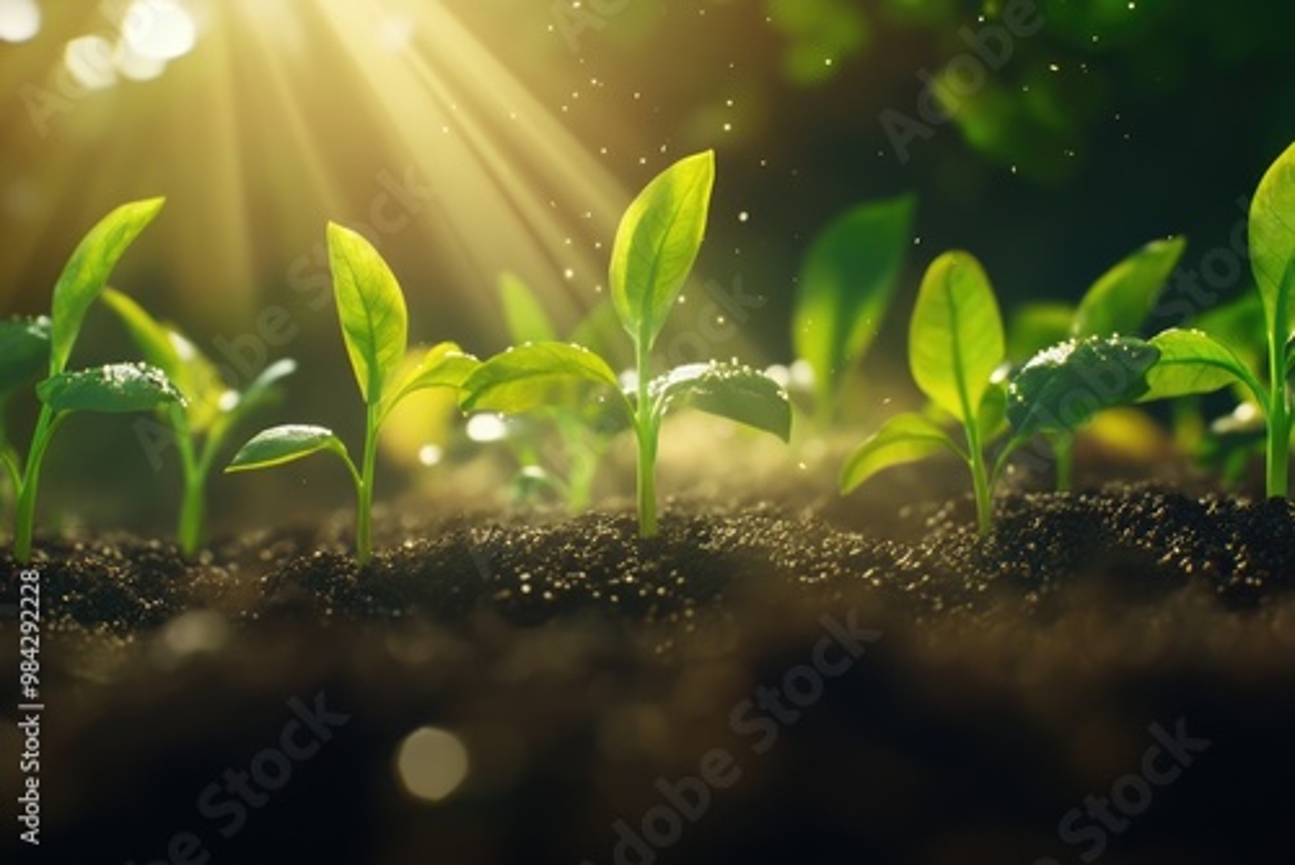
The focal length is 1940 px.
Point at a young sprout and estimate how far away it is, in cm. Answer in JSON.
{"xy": [643, 317], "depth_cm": 35.3}
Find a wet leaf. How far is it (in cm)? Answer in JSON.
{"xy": [850, 288], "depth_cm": 50.6}
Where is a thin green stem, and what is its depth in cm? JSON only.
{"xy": [646, 444], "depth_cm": 35.1}
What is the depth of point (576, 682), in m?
0.28
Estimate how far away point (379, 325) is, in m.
0.35
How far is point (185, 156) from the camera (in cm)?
55.8
